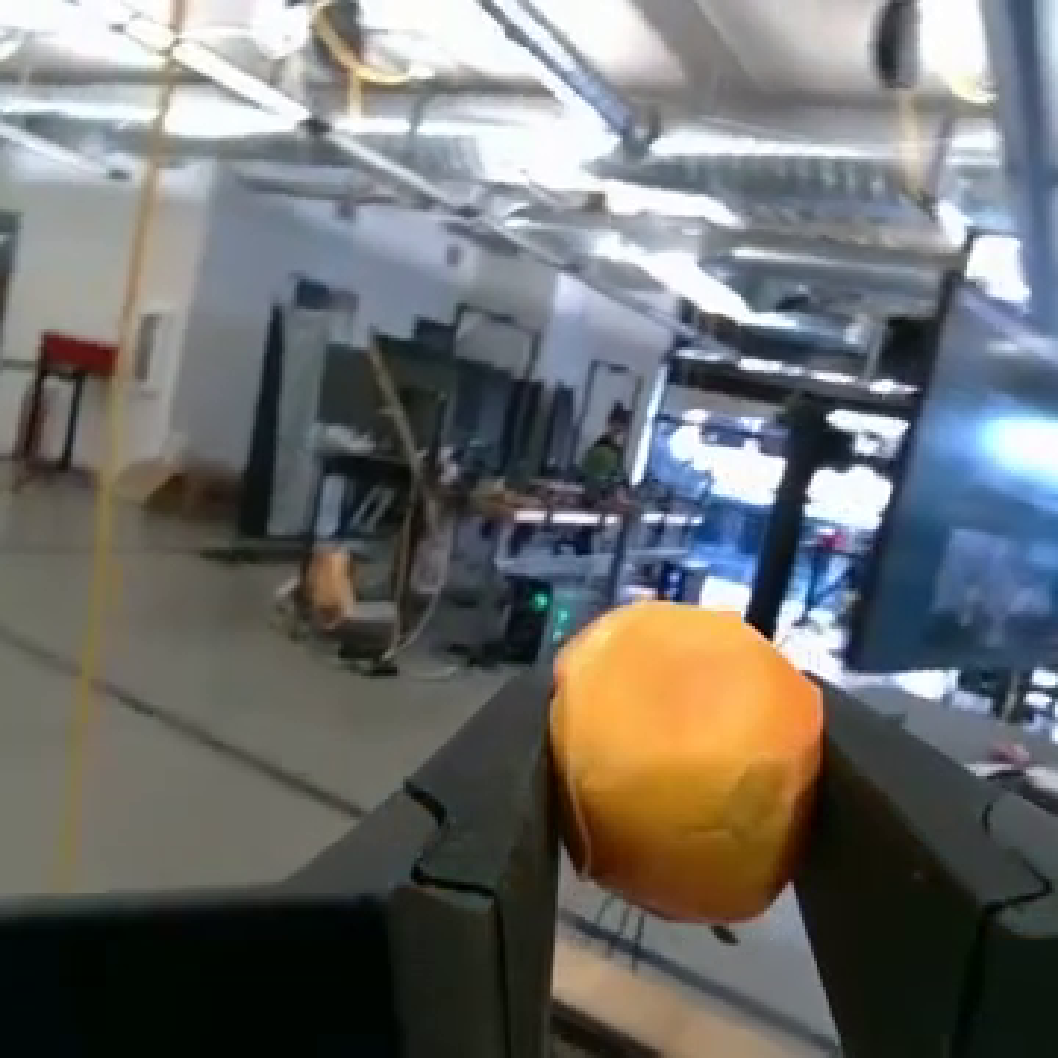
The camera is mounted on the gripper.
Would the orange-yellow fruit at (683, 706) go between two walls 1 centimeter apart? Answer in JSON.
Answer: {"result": false}
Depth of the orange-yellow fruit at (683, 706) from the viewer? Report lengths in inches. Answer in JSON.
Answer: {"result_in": 3.3}
